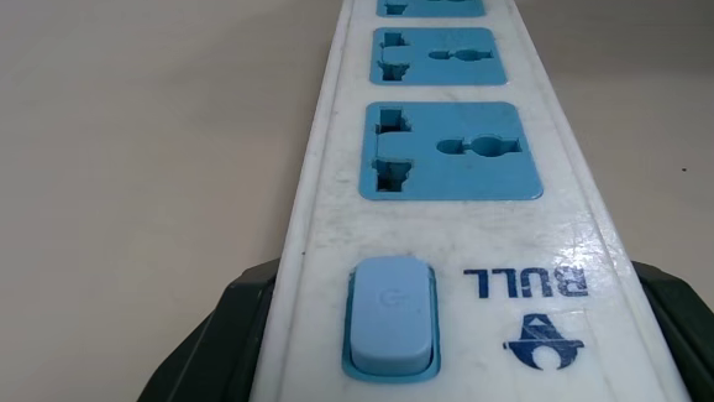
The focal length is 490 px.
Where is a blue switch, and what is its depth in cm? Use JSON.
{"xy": [392, 317], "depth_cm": 6.4}
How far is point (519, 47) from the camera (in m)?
0.128
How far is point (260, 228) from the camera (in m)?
0.122
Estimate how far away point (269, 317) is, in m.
0.068
